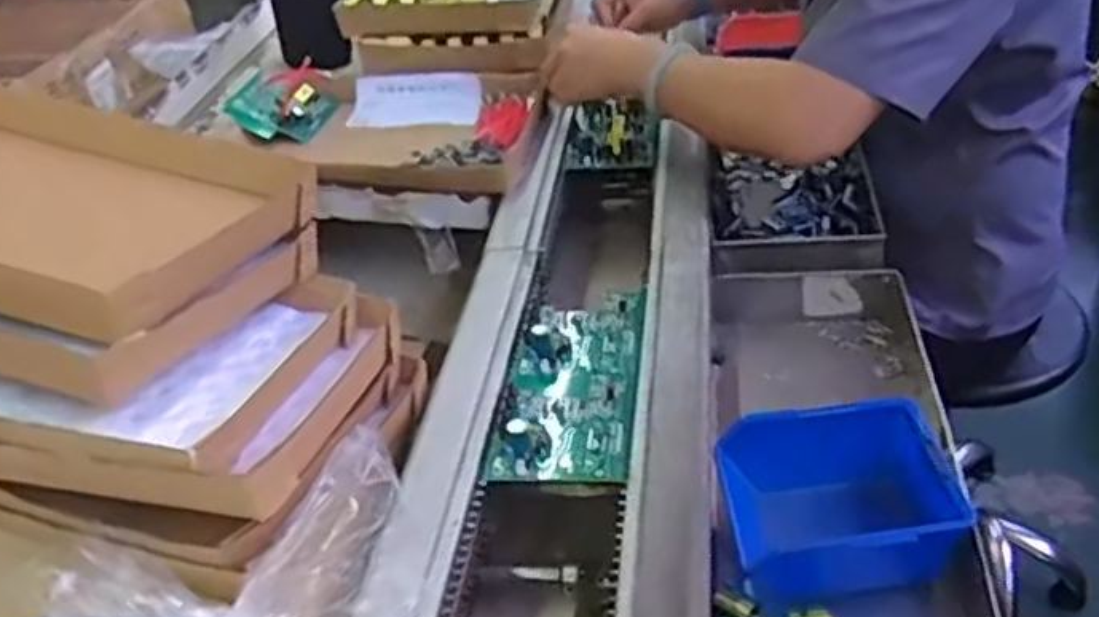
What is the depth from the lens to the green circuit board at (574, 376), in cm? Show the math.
Edge pixels: (566, 309), (566, 486)
Physical span across the line of sight ≈ 13.0 cm
Span in pixels = 486 − 309 = 177 px
Focal length ≈ 940 px
Depth = focal length × physical span / span in pixels = 940 × 13.0 / 177 = 69.0 cm
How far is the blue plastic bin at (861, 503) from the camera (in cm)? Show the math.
Edge pixels: (722, 503), (972, 503)
Physical span across the line of sight ≈ 15.6 cm
Span in pixels = 972 − 722 = 250 px
Depth = focal length × physical span / span in pixels = 940 × 15.6 / 250 = 58.7 cm
